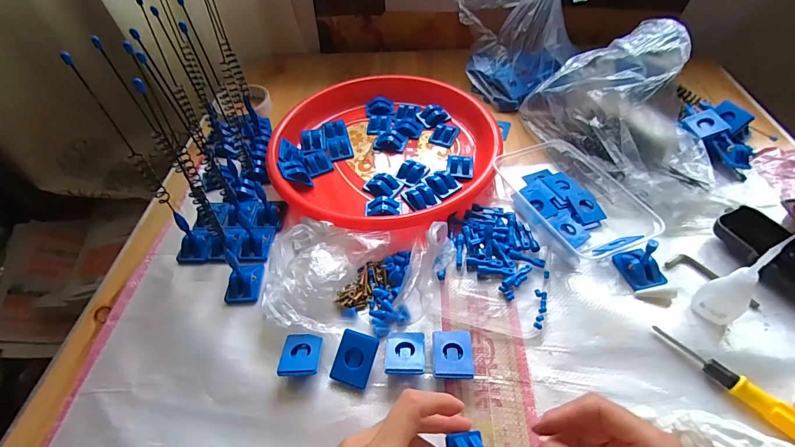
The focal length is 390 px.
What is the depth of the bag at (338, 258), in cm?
38.4
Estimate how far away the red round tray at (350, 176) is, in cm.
52.1
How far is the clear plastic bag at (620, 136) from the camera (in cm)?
45.9
